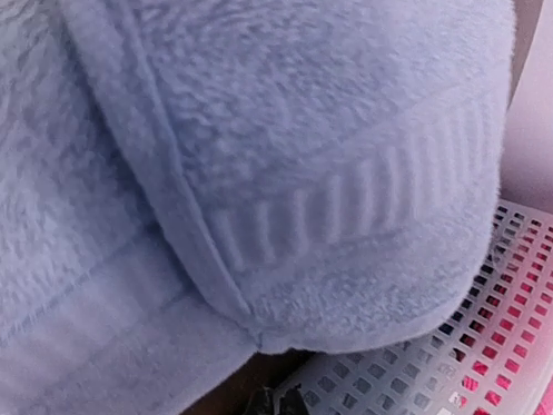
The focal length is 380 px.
How far is point (512, 371) from point (343, 398) (inches)? No need to be exact. Return JSON.
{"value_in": 3}
Can you tell how far point (343, 398) is from the camera (inches)? No need to be exact. Return JSON.
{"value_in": 6}
Estimate how far point (300, 358) lies from point (337, 303) in the physical scene. I need it in inches. No need to be exact. Return JSON.
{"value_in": 4}
Depth of point (300, 358) from the viewer (inches)? No need to be exact. Return JSON.
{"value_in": 7}
